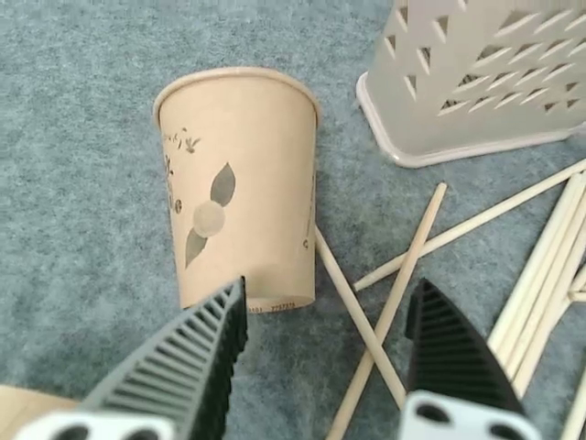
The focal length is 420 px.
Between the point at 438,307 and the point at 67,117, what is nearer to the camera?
the point at 438,307

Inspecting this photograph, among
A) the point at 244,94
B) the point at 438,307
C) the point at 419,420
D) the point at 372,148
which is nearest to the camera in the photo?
the point at 419,420

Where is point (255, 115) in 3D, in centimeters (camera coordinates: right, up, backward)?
(-1.1, 3.8, -15.5)

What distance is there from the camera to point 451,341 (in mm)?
99

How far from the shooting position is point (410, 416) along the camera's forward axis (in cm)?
7.3

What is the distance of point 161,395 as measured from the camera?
8.4 centimetres

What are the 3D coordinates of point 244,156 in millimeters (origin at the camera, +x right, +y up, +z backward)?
(-14, 22, -151)

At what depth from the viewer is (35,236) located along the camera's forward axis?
0.630ft

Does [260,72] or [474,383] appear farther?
[260,72]

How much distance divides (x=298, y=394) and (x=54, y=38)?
220 millimetres

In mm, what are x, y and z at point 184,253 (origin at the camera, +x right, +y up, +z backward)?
(-37, -13, -154)

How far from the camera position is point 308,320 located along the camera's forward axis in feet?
0.616

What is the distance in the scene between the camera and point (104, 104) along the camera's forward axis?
0.217 meters

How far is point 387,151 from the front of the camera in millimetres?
216

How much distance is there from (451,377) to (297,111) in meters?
0.112

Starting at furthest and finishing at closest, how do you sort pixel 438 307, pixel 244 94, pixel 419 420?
pixel 244 94 > pixel 438 307 > pixel 419 420

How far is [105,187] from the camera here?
0.662 feet

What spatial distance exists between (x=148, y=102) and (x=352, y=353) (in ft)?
0.532

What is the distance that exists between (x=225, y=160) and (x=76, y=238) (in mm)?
92

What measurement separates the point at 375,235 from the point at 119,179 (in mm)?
129

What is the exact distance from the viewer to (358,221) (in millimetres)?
207

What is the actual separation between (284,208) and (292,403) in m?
0.086

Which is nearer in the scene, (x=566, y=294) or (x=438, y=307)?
(x=438, y=307)
